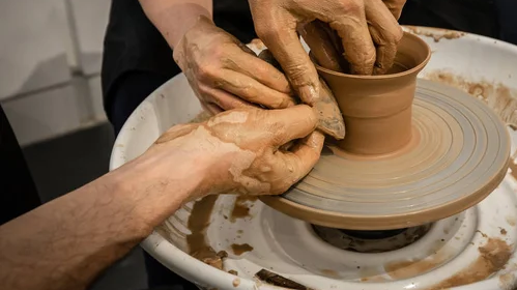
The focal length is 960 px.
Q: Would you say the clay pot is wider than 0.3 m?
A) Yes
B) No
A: B)
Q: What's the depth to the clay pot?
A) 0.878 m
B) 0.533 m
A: A)
